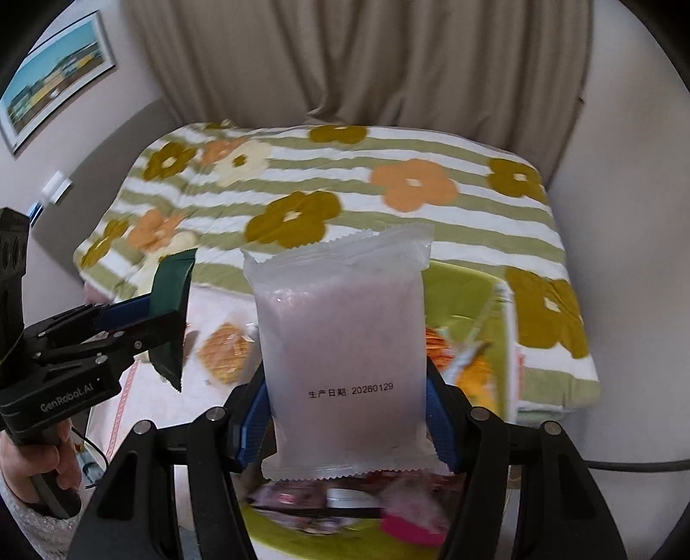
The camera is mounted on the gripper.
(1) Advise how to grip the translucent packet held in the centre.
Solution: Grip both sides gently, without squeezing hard.
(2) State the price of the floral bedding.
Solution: Can't tell from the photo.
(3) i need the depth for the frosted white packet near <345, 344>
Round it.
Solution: ~9 centimetres.
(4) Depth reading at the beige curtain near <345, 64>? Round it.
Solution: ~84 centimetres.
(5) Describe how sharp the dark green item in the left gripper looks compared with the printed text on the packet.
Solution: It looks less sharp than the text.
